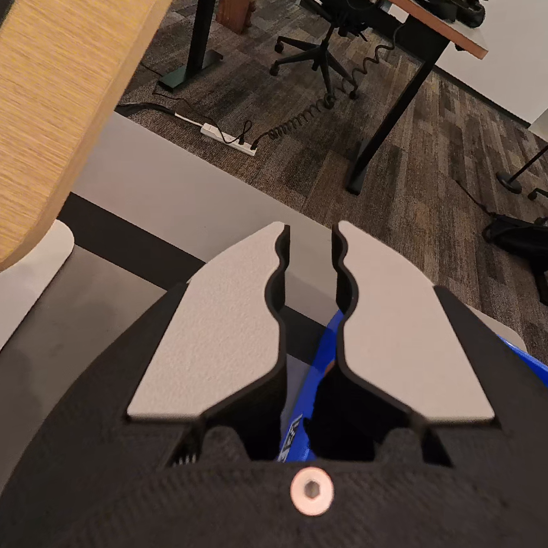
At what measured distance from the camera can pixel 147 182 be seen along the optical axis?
1.312 feet

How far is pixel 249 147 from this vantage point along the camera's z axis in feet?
5.36

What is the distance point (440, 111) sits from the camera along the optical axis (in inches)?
116.66

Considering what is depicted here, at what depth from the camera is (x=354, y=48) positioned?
304.6cm

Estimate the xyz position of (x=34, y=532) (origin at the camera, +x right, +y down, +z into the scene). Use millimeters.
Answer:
(-32, 35, 55)

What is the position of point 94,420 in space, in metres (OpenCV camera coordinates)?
(-0.031, 0.025, 0.068)

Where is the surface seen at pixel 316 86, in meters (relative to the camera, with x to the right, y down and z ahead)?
(0.314, -1.321, 2.325)

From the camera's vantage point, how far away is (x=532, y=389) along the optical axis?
65 mm

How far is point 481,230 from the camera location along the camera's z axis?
203.8 cm

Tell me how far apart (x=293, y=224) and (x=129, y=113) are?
139.7cm

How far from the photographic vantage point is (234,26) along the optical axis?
90.03 inches

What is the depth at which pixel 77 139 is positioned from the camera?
124 mm

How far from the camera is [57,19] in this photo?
11.8 cm

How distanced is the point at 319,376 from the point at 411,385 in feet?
0.81
